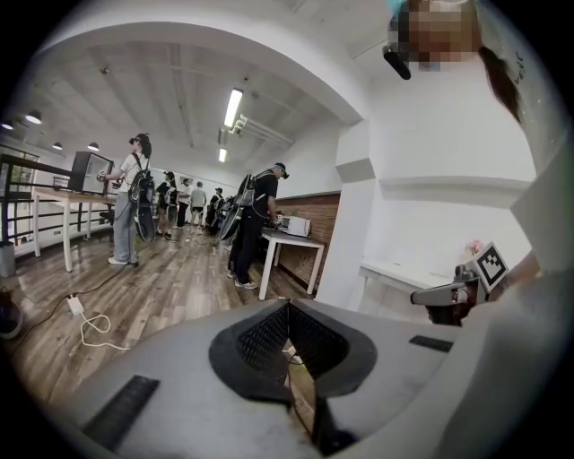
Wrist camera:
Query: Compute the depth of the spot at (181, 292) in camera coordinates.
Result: 1.10 meters
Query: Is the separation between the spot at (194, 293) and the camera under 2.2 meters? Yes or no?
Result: yes
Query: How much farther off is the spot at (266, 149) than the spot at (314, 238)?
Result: 1.83 meters
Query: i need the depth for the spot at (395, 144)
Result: 0.97 meters
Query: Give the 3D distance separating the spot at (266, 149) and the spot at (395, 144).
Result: 3.72 meters
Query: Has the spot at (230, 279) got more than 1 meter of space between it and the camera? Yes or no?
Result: yes
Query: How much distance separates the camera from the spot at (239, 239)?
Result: 1.70 meters
